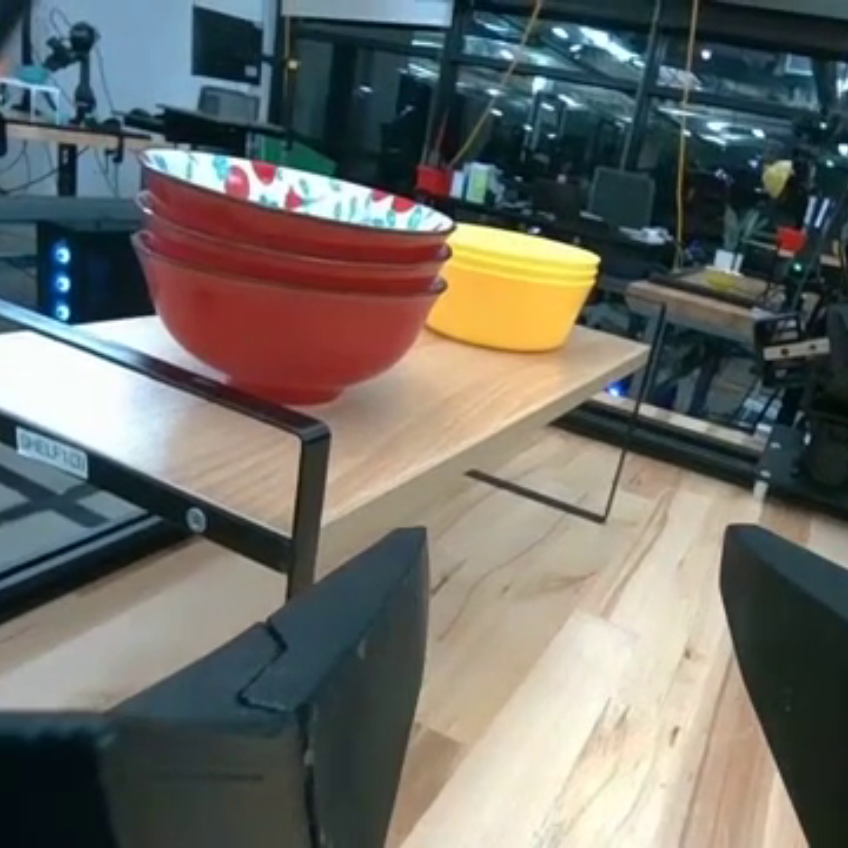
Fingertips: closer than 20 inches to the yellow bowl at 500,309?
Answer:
Yes.
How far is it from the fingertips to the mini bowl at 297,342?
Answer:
About 7.3 inches.
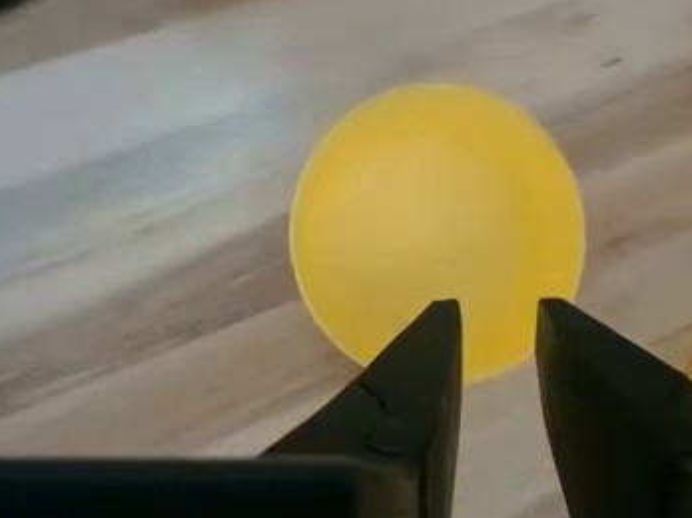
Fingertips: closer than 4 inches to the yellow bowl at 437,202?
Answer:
No.
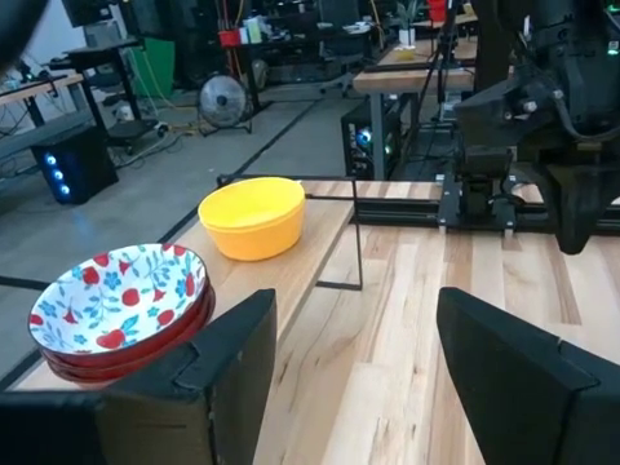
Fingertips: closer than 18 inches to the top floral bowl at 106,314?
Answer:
Yes.
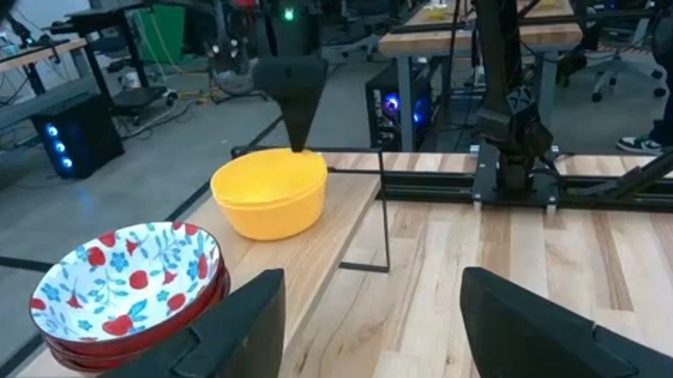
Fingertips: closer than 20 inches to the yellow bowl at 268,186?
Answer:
Yes.
